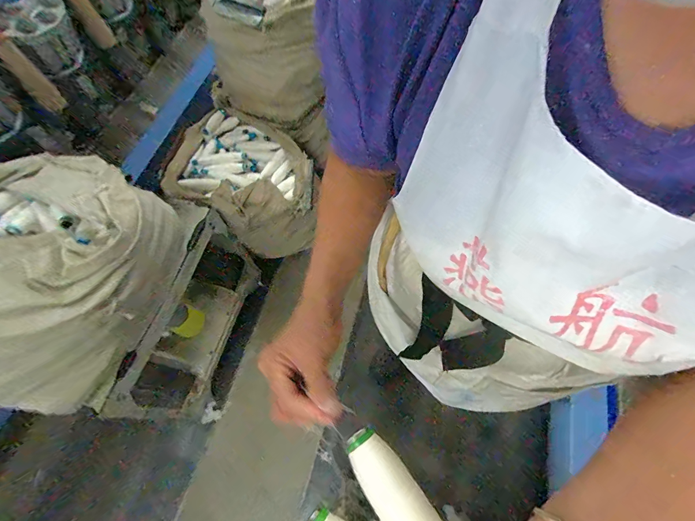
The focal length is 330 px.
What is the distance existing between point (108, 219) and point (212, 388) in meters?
0.829

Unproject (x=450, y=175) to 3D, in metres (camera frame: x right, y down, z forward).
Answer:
(0.067, -0.056, 0.219)

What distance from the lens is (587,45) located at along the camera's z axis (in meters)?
0.146

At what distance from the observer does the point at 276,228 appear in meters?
1.255

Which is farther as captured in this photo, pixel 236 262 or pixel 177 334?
pixel 236 262

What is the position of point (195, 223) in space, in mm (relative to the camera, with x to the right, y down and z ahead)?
(-434, -107, 959)

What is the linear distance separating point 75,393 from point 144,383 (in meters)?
0.392

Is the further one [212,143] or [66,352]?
[212,143]

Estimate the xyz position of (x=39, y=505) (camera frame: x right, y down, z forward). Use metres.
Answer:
(-0.795, 0.633, 0.864)

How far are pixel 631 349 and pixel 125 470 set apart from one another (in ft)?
4.327

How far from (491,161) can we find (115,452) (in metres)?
1.288

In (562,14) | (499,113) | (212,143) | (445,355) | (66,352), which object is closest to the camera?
(562,14)

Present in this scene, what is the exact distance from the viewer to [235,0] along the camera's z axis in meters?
0.972

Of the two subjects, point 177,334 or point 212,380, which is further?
point 212,380

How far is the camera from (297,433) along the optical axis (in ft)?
4.664

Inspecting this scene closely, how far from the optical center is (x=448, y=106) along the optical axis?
0.626 feet

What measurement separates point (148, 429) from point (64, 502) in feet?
0.790

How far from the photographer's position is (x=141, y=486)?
41.35 inches

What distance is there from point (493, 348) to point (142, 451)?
120.8 centimetres

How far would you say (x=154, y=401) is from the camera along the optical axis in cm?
107.7

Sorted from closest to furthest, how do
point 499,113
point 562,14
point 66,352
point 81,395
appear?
1. point 562,14
2. point 499,113
3. point 66,352
4. point 81,395

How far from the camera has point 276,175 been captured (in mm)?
1222

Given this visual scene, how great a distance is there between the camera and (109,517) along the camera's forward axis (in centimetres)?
98.1
